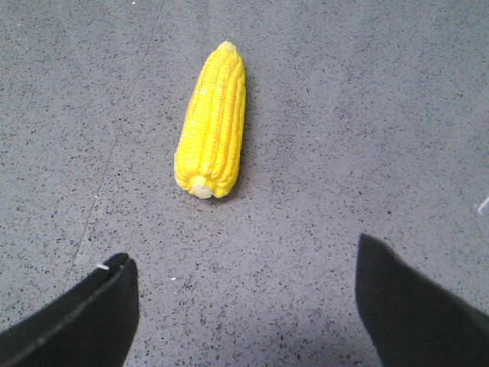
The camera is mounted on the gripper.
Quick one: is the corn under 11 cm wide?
Yes

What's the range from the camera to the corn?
About 28.2 cm

